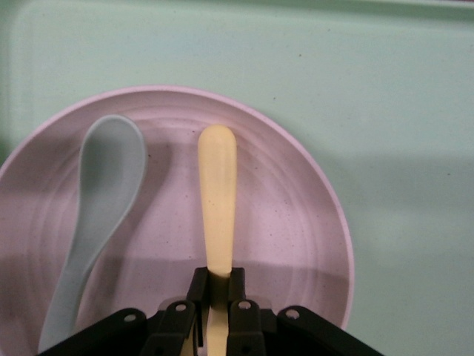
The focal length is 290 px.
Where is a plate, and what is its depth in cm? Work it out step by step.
Pixel: (293, 248)
Edges: (157, 86), (176, 295)
Apparent span = sqrt((176 - 157)^2 + (295 - 86)^2) = 210 px
Real span: about 11.8 cm
Distance = focal length * real span / apparent span = 290 * 11.8 / 210 = 16.3 cm
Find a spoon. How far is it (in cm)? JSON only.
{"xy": [112, 156], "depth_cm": 14.9}
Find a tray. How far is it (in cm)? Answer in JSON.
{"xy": [367, 81], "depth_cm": 16.1}
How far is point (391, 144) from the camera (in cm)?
16.5
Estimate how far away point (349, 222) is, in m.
0.170
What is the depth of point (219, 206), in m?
0.147
